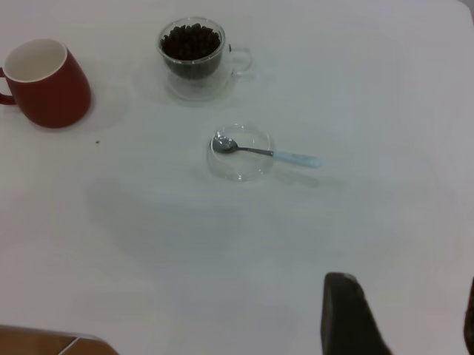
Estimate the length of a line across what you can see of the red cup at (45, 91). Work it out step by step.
Physical size ~ 10.9 cm
Edges: (45, 39), (45, 126)
Size in pixels = 126 - 39 = 87 px
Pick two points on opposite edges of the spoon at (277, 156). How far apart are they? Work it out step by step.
Physical size ~ 13.7 cm
Edges: (211, 142), (318, 166)
Size in pixels = sqrt((318 - 211)**2 + (166 - 142)**2) = 110 px
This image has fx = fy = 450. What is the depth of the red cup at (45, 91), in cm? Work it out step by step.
Depth = focal length * physical size / size in pixels = 450 * 10.9 / 87 = 56.4 cm
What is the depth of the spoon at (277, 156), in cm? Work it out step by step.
Depth = focal length * physical size / size in pixels = 450 * 13.7 / 110 = 56.0 cm
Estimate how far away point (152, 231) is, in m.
0.516
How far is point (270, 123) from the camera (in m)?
0.592
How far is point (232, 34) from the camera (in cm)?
68.5
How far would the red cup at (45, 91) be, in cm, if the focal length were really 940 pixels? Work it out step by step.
Depth = focal length * physical size / size in pixels = 940 * 10.9 / 87 = 117.8 cm
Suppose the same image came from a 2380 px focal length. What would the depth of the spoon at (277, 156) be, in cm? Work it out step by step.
Depth = focal length * physical size / size in pixels = 2380 * 13.7 / 110 = 296.4 cm
